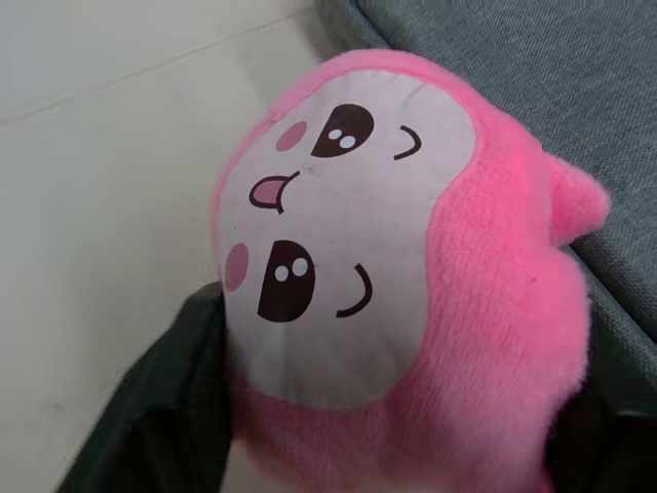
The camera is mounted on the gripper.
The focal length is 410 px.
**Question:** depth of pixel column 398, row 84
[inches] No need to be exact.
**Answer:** 3 inches

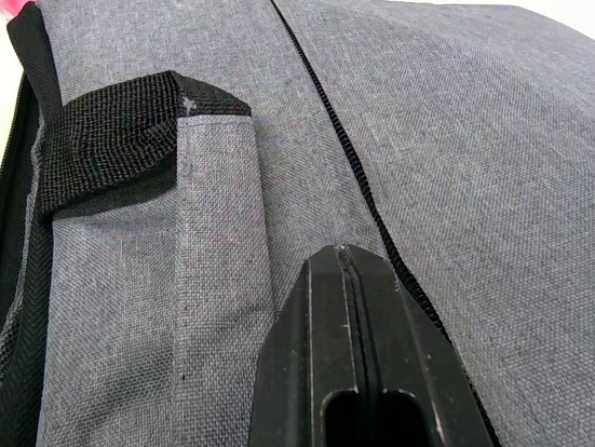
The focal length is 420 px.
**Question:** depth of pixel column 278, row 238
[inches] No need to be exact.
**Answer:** 4 inches

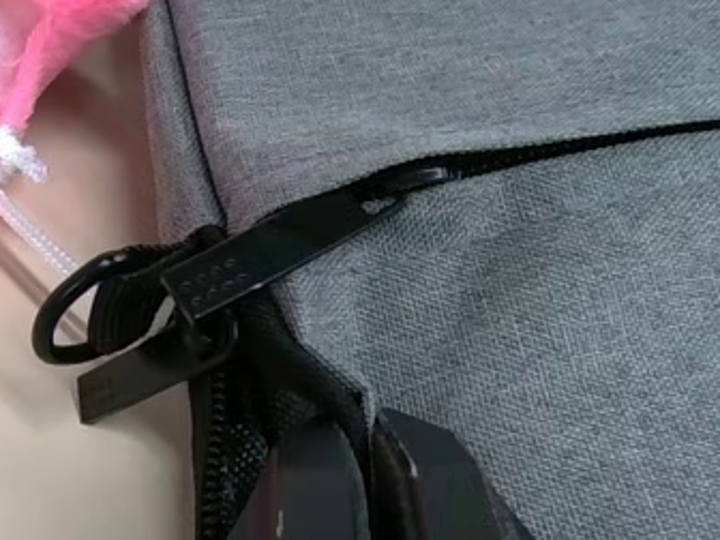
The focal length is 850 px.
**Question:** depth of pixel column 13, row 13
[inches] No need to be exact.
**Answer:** 5 inches

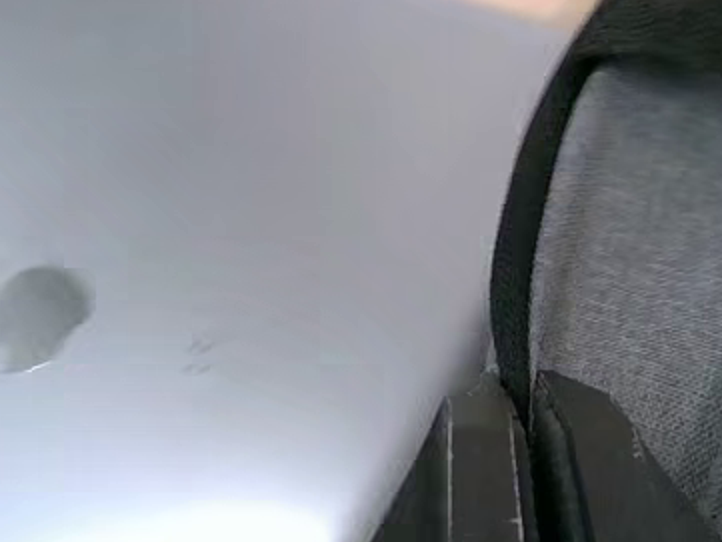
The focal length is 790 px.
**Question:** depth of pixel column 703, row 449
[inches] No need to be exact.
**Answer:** 3 inches

